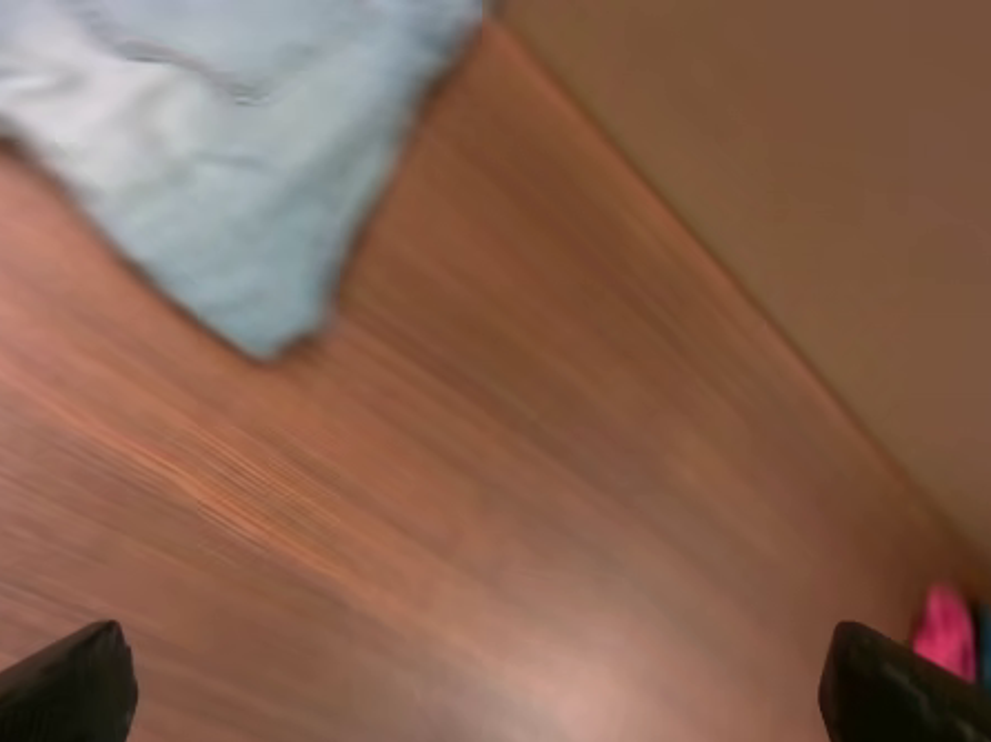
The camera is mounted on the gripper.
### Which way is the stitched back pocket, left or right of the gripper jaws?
left

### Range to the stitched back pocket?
0.359 meters

